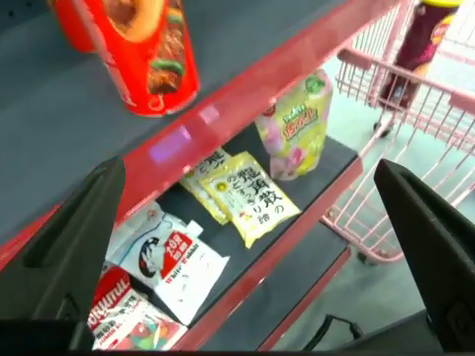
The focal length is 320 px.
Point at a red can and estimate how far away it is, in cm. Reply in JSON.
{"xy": [137, 28], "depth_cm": 19.6}
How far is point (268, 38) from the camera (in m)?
0.28
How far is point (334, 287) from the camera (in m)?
1.05
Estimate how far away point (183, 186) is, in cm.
70.8
